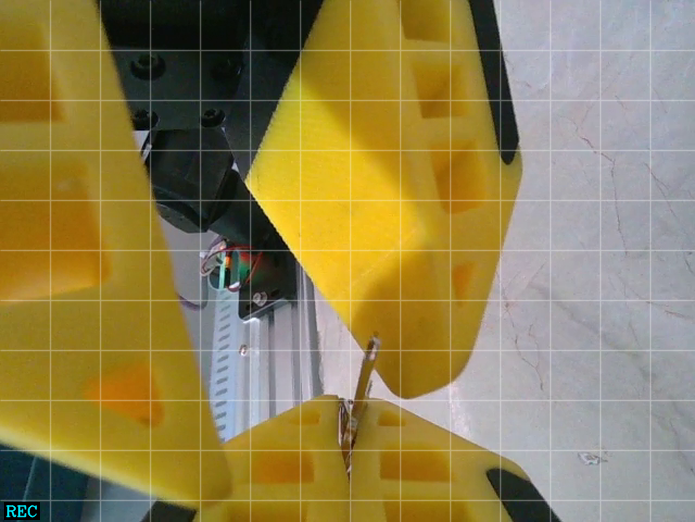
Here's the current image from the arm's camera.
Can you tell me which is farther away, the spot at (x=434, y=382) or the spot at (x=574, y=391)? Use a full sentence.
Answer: For the spot at (x=434, y=382) versus the spot at (x=574, y=391), the deeper object is the spot at (x=574, y=391).
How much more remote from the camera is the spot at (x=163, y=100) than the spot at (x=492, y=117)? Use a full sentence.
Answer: The spot at (x=163, y=100) is more remote from the camera than the spot at (x=492, y=117) by 0.026 m.
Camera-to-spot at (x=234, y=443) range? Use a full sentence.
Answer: The distance between the lens and the spot at (x=234, y=443) is 0.072 m.
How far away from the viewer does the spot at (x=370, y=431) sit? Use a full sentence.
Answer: Along the camera's viewing axis, the spot at (x=370, y=431) is 0.075 m out.
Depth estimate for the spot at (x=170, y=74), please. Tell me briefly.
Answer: The spot at (x=170, y=74) sits 0.089 m from the camera.
